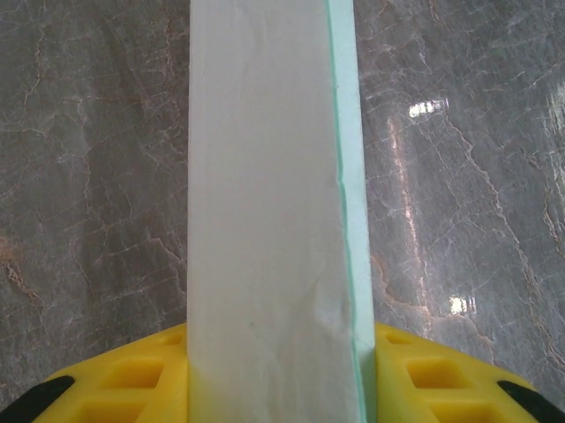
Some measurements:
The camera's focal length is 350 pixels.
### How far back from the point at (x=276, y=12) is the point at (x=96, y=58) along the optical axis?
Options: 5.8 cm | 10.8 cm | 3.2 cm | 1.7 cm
10.8 cm

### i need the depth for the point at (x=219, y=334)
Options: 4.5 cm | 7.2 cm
7.2 cm

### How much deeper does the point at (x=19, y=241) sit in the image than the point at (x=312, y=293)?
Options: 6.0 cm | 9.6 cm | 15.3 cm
9.6 cm

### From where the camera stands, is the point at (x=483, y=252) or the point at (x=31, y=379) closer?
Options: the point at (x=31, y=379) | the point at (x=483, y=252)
the point at (x=31, y=379)

